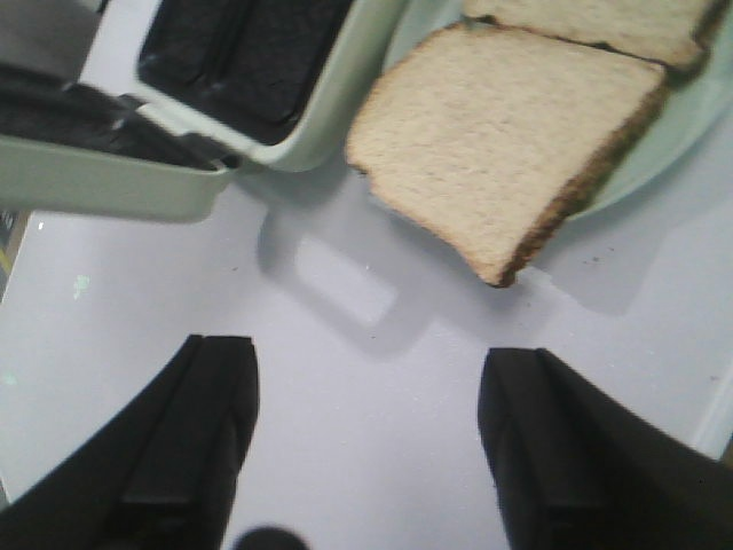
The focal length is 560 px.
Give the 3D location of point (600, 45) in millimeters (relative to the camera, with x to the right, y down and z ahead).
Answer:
(102, -90, 248)

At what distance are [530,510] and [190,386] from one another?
56mm

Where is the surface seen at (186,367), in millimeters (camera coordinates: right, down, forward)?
(-32, 21, 99)

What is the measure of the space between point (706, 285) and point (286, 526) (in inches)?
10.11

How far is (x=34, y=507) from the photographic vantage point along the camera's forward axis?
6.7 centimetres

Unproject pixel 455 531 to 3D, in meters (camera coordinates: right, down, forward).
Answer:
(0.040, 0.129, 0.260)

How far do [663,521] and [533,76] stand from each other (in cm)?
23.2

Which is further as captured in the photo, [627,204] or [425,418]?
[425,418]

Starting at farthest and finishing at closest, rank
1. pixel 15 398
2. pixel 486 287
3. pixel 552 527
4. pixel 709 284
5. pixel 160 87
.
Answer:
pixel 15 398
pixel 160 87
pixel 486 287
pixel 709 284
pixel 552 527

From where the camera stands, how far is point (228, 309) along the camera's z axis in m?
0.41

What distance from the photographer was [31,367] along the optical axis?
0.64 m

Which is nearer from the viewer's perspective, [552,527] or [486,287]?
[552,527]

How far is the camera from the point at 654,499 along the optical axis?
68 mm

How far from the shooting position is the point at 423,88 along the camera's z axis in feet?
0.98

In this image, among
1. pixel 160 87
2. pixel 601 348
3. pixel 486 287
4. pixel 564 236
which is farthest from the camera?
pixel 160 87

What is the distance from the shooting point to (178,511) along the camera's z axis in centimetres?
7.0

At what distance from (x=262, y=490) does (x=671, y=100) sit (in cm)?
30.5

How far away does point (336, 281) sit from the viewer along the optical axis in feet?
1.12

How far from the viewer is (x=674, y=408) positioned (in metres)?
0.21

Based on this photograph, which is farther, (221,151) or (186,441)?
(221,151)

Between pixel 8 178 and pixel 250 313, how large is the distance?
0.19 m

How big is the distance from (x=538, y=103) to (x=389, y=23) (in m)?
0.11

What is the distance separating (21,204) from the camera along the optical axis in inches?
9.31
